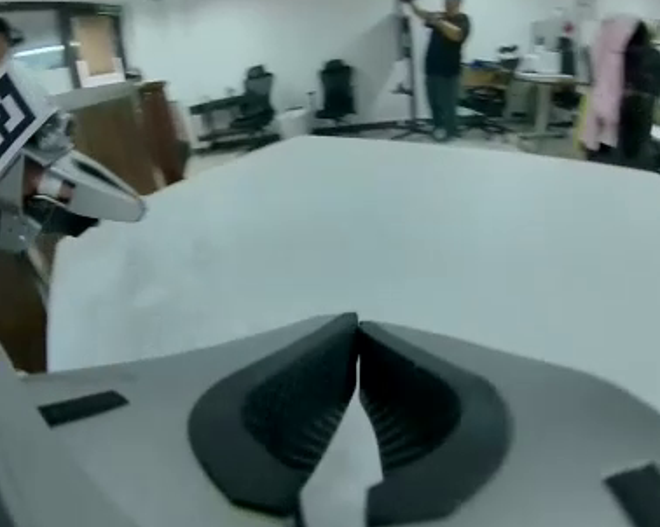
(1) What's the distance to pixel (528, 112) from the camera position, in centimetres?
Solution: About 271.7 cm from the camera.
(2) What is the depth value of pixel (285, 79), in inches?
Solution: That's 125.3 in.
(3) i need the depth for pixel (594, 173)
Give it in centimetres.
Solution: That's 25.1 cm.
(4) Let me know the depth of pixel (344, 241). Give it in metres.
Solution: Approximately 0.270 m.
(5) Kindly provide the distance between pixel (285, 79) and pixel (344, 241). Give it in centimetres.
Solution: Roughly 397.2 cm.
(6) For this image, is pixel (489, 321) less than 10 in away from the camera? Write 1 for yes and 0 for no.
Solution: 1
